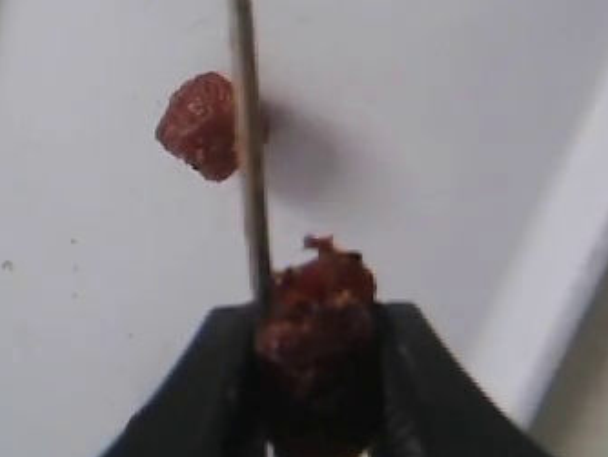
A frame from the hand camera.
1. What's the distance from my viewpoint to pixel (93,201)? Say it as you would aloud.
Twenty-six centimetres
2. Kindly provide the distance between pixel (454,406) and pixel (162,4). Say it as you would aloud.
Seventeen centimetres
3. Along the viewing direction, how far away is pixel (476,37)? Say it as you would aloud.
Twenty-two centimetres
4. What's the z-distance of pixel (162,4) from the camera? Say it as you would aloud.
Twenty-three centimetres
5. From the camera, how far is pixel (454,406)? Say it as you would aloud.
Nine centimetres
